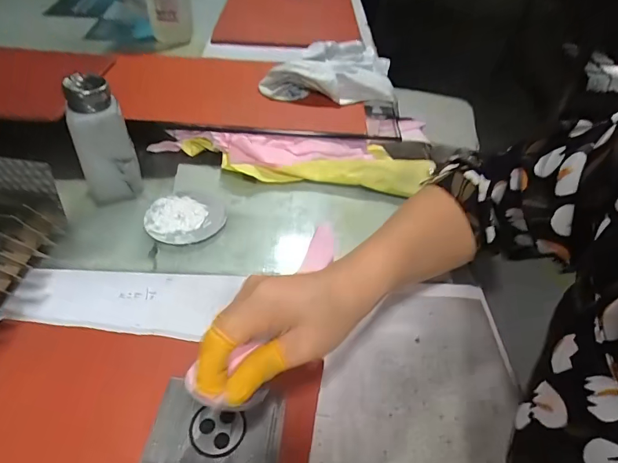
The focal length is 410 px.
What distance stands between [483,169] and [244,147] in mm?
287

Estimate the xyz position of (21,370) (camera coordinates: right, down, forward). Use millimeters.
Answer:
(-209, 101, 299)

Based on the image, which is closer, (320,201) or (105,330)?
(105,330)

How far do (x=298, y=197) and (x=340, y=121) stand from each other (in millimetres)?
211

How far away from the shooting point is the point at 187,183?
1.627ft

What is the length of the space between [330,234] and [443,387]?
0.625 ft

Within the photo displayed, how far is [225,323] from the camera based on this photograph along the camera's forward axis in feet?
0.77

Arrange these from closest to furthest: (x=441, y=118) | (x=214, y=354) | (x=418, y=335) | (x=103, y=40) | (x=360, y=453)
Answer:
(x=214, y=354), (x=360, y=453), (x=418, y=335), (x=103, y=40), (x=441, y=118)

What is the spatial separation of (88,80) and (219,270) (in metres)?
0.23

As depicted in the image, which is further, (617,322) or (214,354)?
(214,354)

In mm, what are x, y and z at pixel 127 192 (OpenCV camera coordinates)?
(-202, -44, 459)

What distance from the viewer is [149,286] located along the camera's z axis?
0.37m

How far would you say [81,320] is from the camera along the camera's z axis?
0.35 metres

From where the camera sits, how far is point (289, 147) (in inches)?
21.36

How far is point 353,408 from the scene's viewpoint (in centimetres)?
30.6

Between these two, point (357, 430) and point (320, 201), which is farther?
point (320, 201)

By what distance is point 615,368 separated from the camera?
190mm

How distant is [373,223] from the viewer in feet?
1.53

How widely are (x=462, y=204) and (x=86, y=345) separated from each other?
321 millimetres

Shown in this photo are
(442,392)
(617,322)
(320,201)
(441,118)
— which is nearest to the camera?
(617,322)

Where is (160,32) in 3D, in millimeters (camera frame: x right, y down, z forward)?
(-261, -351, 723)

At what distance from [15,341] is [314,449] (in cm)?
24.4

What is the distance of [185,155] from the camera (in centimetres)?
53.6
